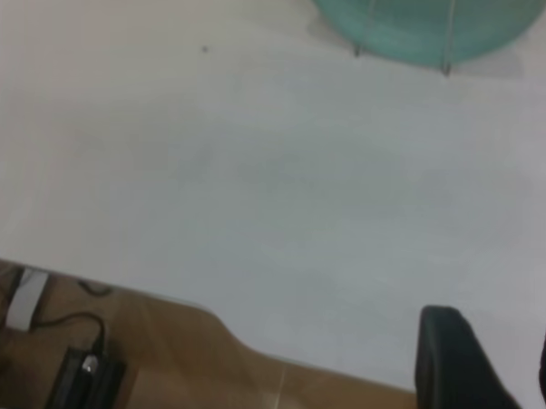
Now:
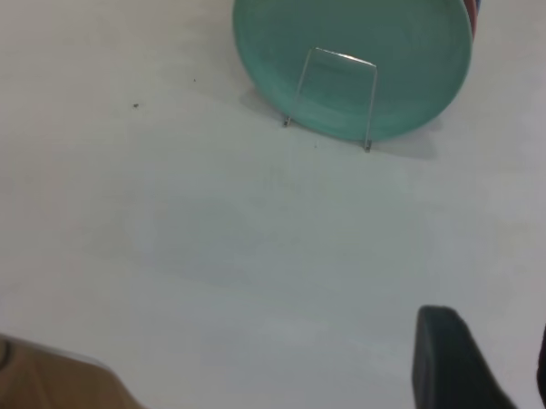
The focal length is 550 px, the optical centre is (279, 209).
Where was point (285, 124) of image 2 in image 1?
[356, 54]
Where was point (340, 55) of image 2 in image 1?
out of view
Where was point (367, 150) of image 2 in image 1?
[446, 73]
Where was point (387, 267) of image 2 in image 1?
[472, 199]
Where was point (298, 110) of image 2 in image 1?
[370, 37]
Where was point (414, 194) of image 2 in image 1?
[500, 118]
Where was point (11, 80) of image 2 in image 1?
[83, 35]
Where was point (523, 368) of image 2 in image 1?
out of view
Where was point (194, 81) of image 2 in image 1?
[259, 15]
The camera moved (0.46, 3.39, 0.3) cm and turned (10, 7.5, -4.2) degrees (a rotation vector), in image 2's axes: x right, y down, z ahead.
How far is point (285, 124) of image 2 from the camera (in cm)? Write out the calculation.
Match in image 1: (356, 54)
Lens distortion: small
With the camera's turn undone = (356, 54) rotated by (-10, -7.5, 4.2) degrees = (289, 158)
Parallax in y = 158 - 124 = 34 px
Pixels from centre = 158 - 209 = -51 px
Depth = (focal length * move down - pixels from centre * move ahead) / parallax = (550 * 3.39 - (-51) * 0.3) / 34 = (1864.5 - (-15.3)) / 34 = 1879.8 / 34 = 55.3 cm
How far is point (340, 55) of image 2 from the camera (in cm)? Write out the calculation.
Match in image 1: out of view, so can't triangulate
Depth ~ 50.0 cm
